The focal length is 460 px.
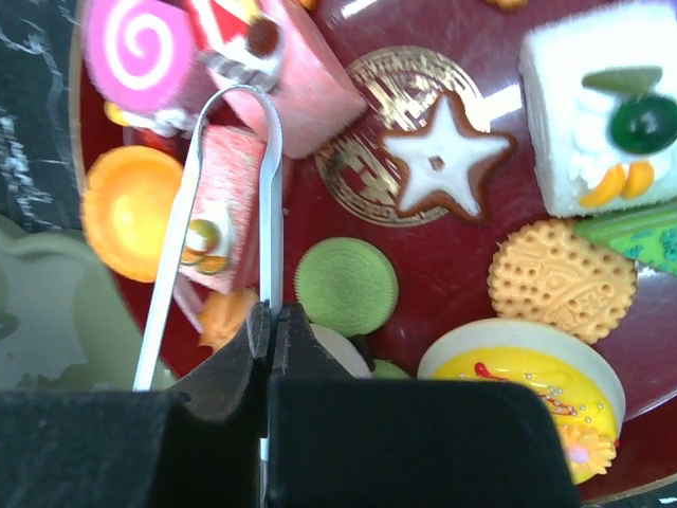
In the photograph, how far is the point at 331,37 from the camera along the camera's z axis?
0.188 metres

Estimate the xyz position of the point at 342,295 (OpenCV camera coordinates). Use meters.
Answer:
(0.001, 0.018, 0.199)

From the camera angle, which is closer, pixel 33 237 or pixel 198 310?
pixel 198 310

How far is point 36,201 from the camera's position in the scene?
264 millimetres

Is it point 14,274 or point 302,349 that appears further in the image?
point 14,274

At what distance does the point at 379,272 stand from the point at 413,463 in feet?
0.536

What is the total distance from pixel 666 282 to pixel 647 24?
0.090 metres

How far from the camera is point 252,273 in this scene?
20.0 centimetres

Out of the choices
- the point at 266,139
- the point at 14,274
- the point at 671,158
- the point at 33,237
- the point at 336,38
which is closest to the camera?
the point at 671,158

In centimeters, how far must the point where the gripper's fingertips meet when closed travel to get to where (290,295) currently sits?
6.8

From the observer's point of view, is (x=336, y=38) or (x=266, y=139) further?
(x=336, y=38)

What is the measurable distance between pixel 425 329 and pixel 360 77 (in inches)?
4.27

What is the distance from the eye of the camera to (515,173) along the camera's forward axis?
0.580ft

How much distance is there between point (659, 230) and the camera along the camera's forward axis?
5.20 inches

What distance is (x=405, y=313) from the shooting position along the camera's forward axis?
0.661ft

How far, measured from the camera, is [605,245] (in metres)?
0.141

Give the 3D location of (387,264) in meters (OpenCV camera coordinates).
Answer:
(0.020, 0.004, 0.194)

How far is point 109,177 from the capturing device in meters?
0.206

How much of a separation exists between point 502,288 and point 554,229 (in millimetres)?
28

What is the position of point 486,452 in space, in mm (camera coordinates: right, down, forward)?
(10, 13, 31)

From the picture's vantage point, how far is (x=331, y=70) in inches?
6.22

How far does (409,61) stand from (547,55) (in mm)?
61

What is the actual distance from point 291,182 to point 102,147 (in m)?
0.098

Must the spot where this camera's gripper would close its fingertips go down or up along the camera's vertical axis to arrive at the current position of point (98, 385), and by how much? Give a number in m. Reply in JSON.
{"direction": "down", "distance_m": 0.063}

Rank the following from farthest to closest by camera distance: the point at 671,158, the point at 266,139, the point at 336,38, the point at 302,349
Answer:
the point at 336,38 → the point at 266,139 → the point at 671,158 → the point at 302,349

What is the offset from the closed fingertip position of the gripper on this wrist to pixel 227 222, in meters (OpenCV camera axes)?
(-0.024, -0.031, 0.030)

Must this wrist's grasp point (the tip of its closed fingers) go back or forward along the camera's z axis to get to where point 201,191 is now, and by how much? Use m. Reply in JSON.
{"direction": "forward", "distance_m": 0.034}
